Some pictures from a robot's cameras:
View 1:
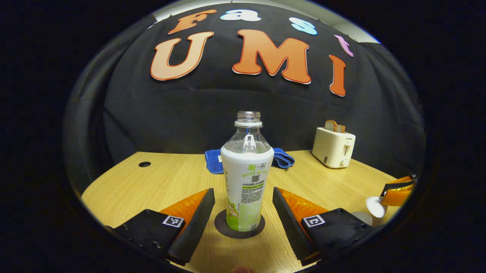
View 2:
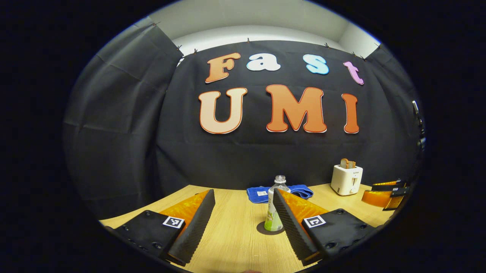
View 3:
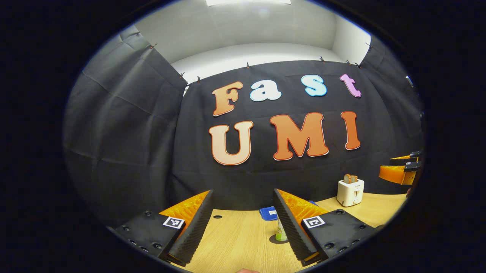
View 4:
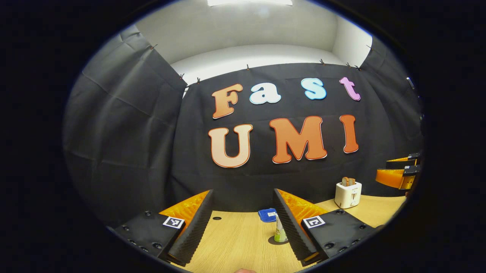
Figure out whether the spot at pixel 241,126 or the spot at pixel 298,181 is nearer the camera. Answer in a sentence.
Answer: Of the spot at pixel 298,181 and the spot at pixel 241,126, the lower depth value goes to the spot at pixel 298,181.
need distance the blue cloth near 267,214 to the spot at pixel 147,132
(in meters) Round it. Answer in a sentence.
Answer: Going straight from the blue cloth near 267,214 to the spot at pixel 147,132 covers 0.94 meters.
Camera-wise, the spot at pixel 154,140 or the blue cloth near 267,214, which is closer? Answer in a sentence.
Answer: In the comparison between the spot at pixel 154,140 and the blue cloth near 267,214, the closer to the camera is the blue cloth near 267,214.
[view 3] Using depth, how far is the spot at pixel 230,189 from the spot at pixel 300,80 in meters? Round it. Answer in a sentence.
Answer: distance from the spot at pixel 230,189 to the spot at pixel 300,80 is roughly 1.07 meters
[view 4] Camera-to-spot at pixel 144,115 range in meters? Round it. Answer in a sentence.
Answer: In camera coordinates, the spot at pixel 144,115 has a depth of 0.60 meters.
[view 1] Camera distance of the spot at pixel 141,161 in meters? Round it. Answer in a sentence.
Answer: The spot at pixel 141,161 is at a depth of 0.36 meters.
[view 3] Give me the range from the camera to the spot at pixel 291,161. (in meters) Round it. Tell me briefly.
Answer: The depth of the spot at pixel 291,161 is 0.66 meters.
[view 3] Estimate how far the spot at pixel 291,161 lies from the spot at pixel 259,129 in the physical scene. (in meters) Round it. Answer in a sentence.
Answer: The distance of the spot at pixel 259,129 from the spot at pixel 291,161 is about 0.30 meters.
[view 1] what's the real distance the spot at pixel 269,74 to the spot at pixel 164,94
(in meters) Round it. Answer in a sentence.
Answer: Measured in 3D, the distance from the spot at pixel 269,74 to the spot at pixel 164,94 is 0.43 meters.
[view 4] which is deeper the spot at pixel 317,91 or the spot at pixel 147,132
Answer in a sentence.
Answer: Of the spot at pixel 317,91 and the spot at pixel 147,132, the more remote from the camera is the spot at pixel 317,91.
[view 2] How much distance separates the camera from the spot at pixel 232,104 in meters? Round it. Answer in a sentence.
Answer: The spot at pixel 232,104 appears at a camera distance of 0.66 meters.
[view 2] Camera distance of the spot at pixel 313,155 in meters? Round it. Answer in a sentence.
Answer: The spot at pixel 313,155 has a depth from the camera of 0.60 meters.
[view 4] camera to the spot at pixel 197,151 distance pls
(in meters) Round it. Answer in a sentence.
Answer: From the lens, the spot at pixel 197,151 is about 0.82 meters away.
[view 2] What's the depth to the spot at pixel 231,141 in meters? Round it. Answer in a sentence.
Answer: The camera sees the spot at pixel 231,141 at a depth of 0.64 meters.
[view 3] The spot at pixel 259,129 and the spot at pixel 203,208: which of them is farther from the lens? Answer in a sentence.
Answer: Between the spot at pixel 259,129 and the spot at pixel 203,208, the object deeper in the scene is the spot at pixel 259,129.
